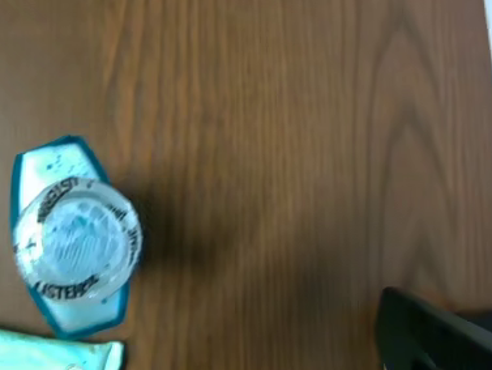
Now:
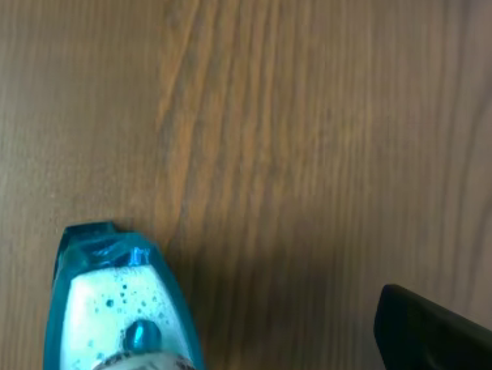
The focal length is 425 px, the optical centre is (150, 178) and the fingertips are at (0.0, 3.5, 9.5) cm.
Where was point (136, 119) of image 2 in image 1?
[86, 84]
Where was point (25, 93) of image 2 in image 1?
out of view
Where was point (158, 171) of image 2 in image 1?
[108, 126]
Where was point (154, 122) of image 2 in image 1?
[101, 85]
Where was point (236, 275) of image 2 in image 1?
[182, 205]
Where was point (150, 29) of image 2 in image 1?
[91, 9]
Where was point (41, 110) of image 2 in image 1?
[5, 82]
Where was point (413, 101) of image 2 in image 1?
[320, 53]
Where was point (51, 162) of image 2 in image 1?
[18, 124]
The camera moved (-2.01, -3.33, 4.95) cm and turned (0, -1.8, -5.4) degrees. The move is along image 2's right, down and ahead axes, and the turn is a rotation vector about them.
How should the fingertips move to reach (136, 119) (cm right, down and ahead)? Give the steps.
In image 1: (86, 84)
Lens distortion: small
Without the rotation = (86, 84) rotated by (0, 1.8, 5.4) degrees = (109, 79)
Disparity in y = 79 - 119 = -40 px
Pixels from centre = 79 - 178 = -99 px
Depth = (focal length · move down - pixels from centre · move ahead) / disparity = (425 · (-3.33) - (-99) · 4.95) / (-40) = (-1415.25 - (-490.05)) / (-40) = -925.2 / (-40) = 23.1 cm
Right of the camera = (x - centre x) · depth / focal length = (136 - 150) · 23.1 / 425 = -0.8 cm
Down from the camera = (y - centre y) · depth / focal length = (119 - 178) · 23.1 / 425 = -3.2 cm
From the fingertips = (right, down, depth) - fingertips = (-0.8, -3.2, 23.1) - (0.0, 3.5, 9.5) = (-0.8, -6.7, 13.6) cm
If I closed now, would that point be between the fingertips? no
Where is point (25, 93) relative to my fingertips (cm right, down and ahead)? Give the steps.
In image 1: out of view, so can't triangulate
Estimated depth ≈ 22.1 cm
Right of the camera = (x - centre x) · depth / focal length = (25 - 150) · 22.1 / 425 = -6.5 cm
Down from the camera = (y - centre y) · depth / focal length = (93 - 178) · 22.1 / 425 = -4.4 cm
From the fingertips = (right, down, depth) - fingertips = (-6.5, -4.4, 22.1) - (0.0, 3.5, 9.5) = (-6.5, -7.9, 12.6) cm
If I closed now, would that point be between the fingertips? no
